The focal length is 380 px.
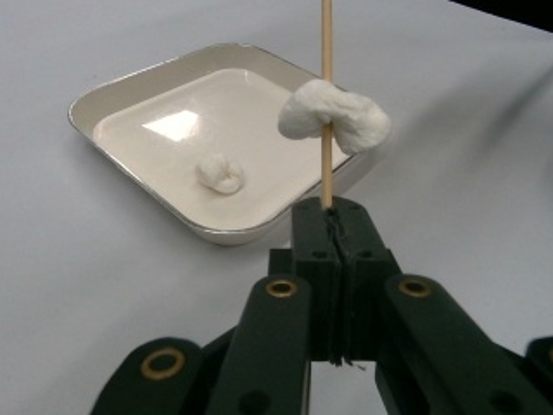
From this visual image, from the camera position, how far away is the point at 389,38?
0.374 meters

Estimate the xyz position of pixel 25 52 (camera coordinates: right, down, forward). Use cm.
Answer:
(-19.5, -12.0, 29.4)

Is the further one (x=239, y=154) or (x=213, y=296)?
(x=239, y=154)

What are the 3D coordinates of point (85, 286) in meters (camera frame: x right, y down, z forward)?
(-0.083, 0.034, 0.164)

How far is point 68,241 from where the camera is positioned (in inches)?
7.05

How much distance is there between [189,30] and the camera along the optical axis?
0.346 m

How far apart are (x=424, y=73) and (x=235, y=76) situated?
0.166 meters

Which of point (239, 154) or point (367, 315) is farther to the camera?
point (239, 154)

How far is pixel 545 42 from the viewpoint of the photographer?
40.0 cm

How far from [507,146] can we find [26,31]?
39.0 centimetres

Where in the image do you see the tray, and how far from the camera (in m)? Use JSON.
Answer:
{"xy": [133, 82], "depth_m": 0.248}

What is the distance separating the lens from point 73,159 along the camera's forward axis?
217 mm

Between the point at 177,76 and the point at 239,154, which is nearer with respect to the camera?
the point at 239,154

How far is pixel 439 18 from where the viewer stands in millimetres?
427

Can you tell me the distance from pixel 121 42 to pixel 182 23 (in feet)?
0.218

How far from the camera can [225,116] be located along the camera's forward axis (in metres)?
0.254

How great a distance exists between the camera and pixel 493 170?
24.0 cm

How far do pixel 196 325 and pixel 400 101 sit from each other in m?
0.230
